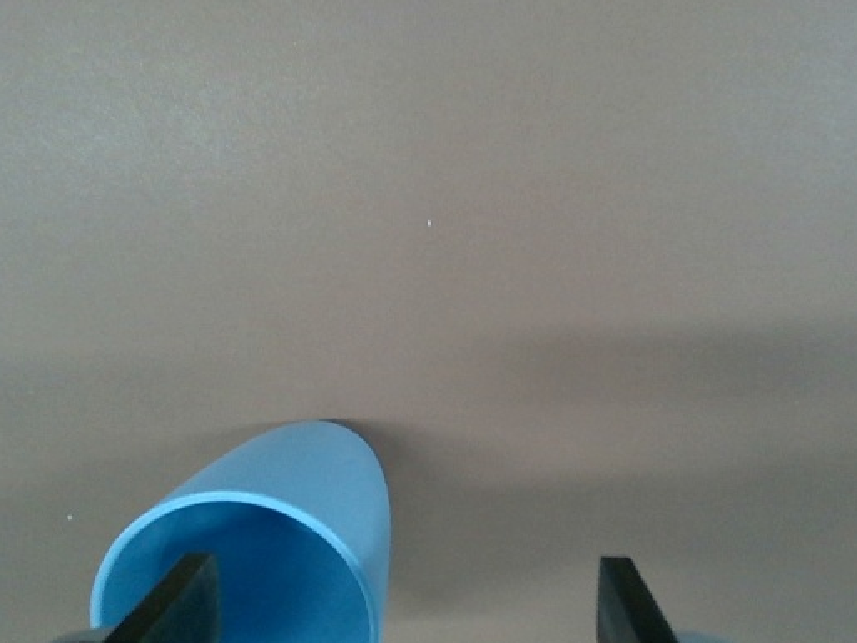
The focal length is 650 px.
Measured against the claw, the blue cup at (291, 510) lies left.
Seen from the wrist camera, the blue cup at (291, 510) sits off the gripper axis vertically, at 1.7 cm up.
